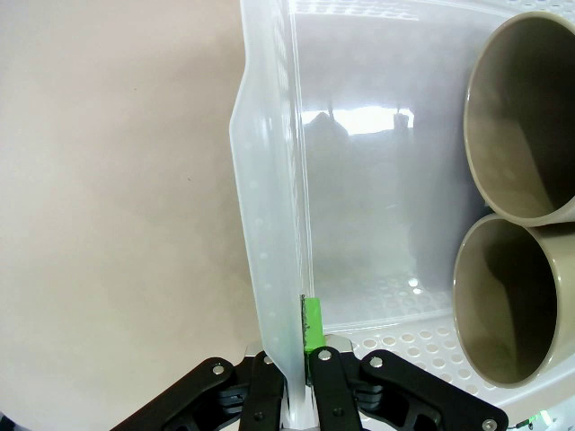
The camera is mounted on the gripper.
(1) i need the depth for the point at (147, 227)
A rough figure will do. Tell me briefly.
Solution: The point at (147, 227) sits about 16 centimetres away.
(2) camera to the point at (446, 390) distance pls
A rough figure will do. Tell me briefly.
Solution: The point at (446, 390) sits about 7 centimetres away.
(3) What depth would a depth sensor at the camera report for the point at (474, 237)? A rough figure will do. Tell me briefly.
Solution: 16 centimetres from the camera.
(4) Order the point at (69, 194) and the point at (321, 300) by distance to the camera: which is closest? Tell me briefly.
Solution: It looks like the point at (69, 194) is nearer.
(5) Looking at this photo, what's the depth of the point at (91, 295)? A rough figure will do. Tell me briefly.
Solution: It's about 18 centimetres away.
(6) Distance from the point at (446, 390) to the point at (147, 227)? A rough figure will do. Tell me briefly.
Solution: I'd say 15 centimetres.
(7) What is the depth value of the point at (223, 222)? A rough figure will do. Tell me briefly.
Solution: I'd say 17 centimetres.
